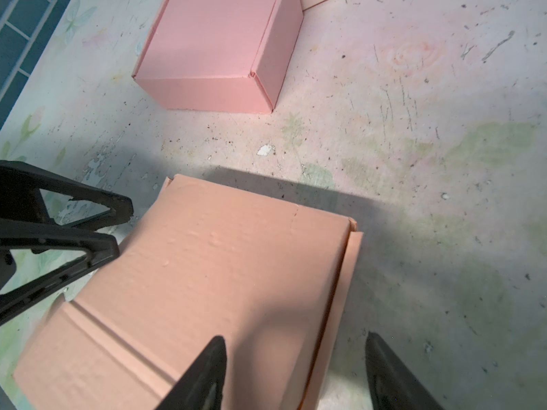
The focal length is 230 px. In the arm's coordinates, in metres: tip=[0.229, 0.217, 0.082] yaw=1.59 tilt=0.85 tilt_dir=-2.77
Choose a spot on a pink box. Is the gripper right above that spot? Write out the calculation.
Pink box: pixel (214, 58)
Going straight down, the gripper lands at: (296, 343)
Error right in the image ≈ -0.079 m
Error up in the image ≈ 0.205 m
Image right, in the arm's axes = (cos(yaw), sin(yaw)) = (cos(1.59), sin(1.59)) = (-0.019, 1.000)
Image up, in the arm's axes = (-sin(yaw), cos(yaw)) = (-1.000, -0.019)
Move = error right × image right + error up × image up = -0.079 × (-0.019, 1.000) + 0.205 × (-1.000, -0.019) = (-0.203, -0.083) m
Target = tip + move = (0.229, 0.217) + (-0.203, -0.083) = (0.026, 0.134) m
Length of the move = √((-0.203)² + (-0.083)²) = 0.219 m
Lined up (within 0.02 m)? 0.219 ≥ 0.02, so no
